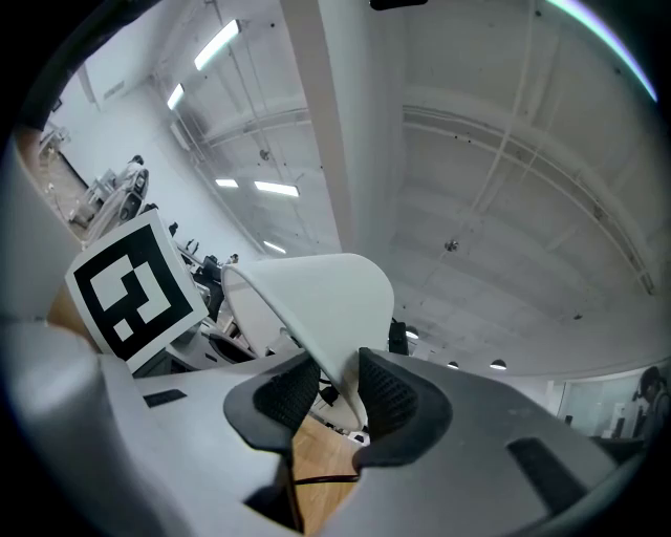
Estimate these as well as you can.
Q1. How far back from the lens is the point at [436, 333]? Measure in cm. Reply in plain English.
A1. The point at [436, 333] lies at roughly 586.0 cm from the camera.

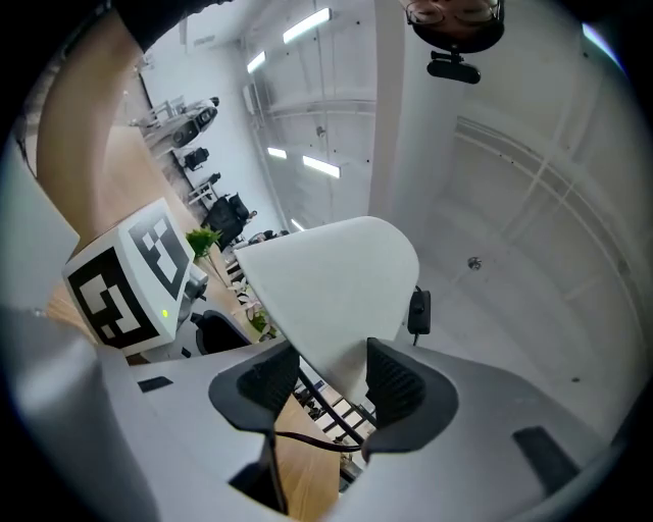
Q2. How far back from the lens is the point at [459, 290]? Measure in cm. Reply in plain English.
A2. The point at [459, 290] lies at roughly 279.4 cm from the camera.

